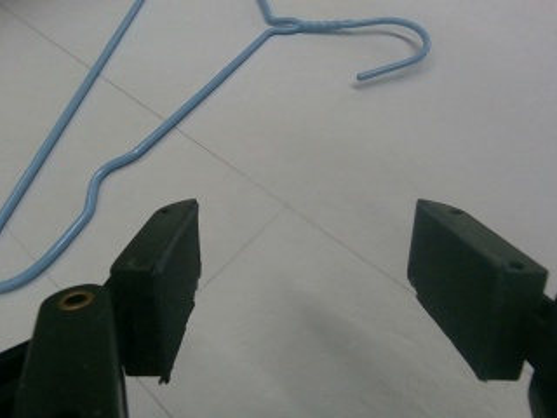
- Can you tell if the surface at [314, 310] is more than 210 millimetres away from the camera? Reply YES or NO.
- NO
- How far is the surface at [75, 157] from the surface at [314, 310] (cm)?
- 14.2 centimetres
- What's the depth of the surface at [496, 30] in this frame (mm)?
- 246 millimetres
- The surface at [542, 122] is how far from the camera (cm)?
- 20.1 centimetres
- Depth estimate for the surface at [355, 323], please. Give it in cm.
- 14.4 centimetres
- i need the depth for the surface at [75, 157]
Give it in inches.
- 7.5 inches
